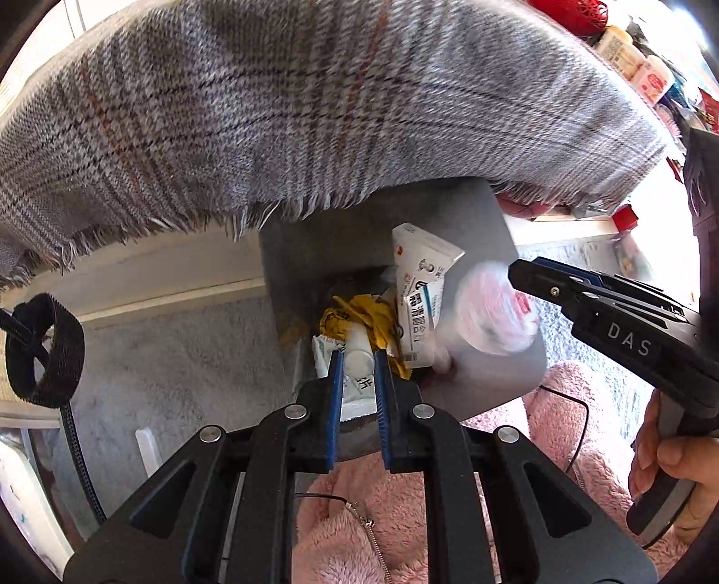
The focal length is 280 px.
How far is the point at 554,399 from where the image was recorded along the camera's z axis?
0.950ft

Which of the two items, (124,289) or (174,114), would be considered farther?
(124,289)

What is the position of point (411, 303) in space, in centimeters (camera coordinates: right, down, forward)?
(5.0, 1.4, 26.8)

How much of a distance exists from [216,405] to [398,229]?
0.343m

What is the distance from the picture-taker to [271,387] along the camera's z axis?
358mm

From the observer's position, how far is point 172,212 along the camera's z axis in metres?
0.140

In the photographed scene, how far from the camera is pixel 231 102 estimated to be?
8.8cm

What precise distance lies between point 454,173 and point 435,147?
4.2cm

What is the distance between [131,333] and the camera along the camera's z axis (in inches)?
13.16

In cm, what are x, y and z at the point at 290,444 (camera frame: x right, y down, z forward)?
(-1.8, 3.9, 6.1)

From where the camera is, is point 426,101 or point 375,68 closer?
point 375,68

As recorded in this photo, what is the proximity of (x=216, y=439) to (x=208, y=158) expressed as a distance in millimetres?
124

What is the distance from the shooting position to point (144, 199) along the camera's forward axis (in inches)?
4.69

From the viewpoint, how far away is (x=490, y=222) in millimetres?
203

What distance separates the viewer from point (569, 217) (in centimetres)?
43.8

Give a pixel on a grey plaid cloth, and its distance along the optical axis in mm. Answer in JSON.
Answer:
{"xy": [314, 103], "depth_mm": 103}

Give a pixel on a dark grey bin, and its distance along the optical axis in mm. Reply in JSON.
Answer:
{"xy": [494, 234], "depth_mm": 201}

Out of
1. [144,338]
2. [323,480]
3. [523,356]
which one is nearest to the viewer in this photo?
[523,356]

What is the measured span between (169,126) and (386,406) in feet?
0.467
